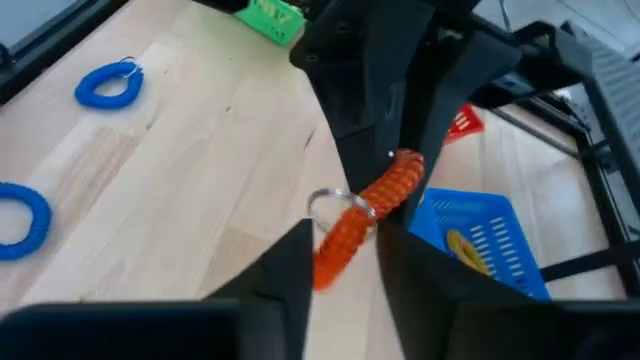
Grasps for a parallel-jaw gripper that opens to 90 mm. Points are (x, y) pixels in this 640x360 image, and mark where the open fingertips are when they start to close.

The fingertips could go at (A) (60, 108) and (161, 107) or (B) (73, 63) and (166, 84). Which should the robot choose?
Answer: B

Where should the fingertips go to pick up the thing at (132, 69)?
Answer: [[58, 86], [157, 86]]

